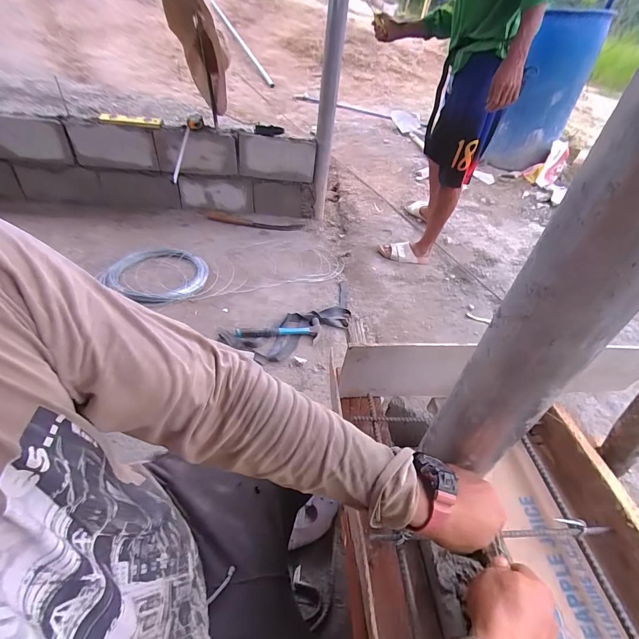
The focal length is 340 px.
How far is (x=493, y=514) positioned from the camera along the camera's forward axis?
35.6cm

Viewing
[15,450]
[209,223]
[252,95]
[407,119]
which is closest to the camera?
[15,450]

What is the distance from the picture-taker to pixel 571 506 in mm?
521

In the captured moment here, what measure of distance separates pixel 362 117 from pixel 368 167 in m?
0.52

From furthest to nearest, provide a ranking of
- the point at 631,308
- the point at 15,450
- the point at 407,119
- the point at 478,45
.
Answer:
the point at 407,119 > the point at 478,45 > the point at 631,308 > the point at 15,450

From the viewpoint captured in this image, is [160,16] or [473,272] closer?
[473,272]

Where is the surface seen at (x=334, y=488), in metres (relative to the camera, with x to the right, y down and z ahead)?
(0.015, 0.172, 0.351)

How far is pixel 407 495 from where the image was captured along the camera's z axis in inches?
13.22

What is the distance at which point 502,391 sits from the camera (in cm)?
34.1

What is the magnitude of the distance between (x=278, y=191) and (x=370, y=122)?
3.954 ft

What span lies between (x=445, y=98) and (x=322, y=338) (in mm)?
1012

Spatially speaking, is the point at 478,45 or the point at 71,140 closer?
the point at 478,45

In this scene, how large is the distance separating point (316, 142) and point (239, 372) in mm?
1488

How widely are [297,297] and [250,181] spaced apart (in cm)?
63.3

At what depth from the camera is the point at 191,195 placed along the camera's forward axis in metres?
1.60

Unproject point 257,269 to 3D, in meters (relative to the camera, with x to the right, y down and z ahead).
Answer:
(-0.262, -0.207, 1.443)

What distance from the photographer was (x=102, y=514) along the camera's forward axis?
0.868 ft

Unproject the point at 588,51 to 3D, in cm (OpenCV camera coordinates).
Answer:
(149.0, -148.7, 192.3)

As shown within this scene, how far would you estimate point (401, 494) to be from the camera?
33.6 cm

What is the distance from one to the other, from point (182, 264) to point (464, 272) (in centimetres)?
130.2

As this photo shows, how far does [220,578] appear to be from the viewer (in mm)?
468

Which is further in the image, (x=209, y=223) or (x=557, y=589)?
(x=209, y=223)

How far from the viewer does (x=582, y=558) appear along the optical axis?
17.78 inches
